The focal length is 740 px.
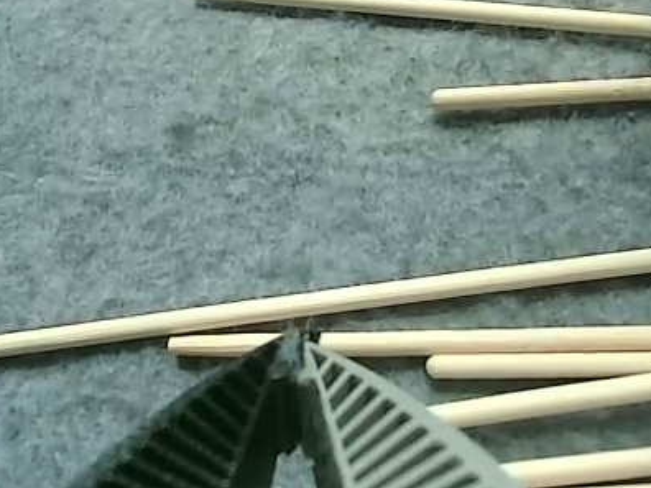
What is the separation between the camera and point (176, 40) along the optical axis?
0.712 ft

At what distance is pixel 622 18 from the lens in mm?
194

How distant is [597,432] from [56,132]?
0.525ft

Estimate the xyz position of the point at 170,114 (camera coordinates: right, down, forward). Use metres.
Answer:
(-0.043, -0.036, 0.207)

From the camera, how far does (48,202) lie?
20.0 cm

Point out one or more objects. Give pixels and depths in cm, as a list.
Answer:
- long single chopstick (273,308): 17.5 cm

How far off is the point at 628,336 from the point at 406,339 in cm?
4.8

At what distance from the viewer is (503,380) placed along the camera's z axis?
16.6cm

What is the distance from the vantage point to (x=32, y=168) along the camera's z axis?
20.5 cm

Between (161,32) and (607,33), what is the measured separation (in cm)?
12.5

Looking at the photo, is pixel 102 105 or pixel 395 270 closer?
pixel 395 270

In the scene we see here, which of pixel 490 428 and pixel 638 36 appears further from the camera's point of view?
pixel 638 36

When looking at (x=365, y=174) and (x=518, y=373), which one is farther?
(x=365, y=174)

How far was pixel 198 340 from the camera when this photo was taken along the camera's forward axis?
174mm

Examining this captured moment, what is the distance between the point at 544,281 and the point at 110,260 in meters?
0.11

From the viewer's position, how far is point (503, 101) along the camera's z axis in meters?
0.19

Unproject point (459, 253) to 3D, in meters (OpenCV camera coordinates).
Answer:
(0.032, 0.002, 0.179)

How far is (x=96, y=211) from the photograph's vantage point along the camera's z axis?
19.7 centimetres
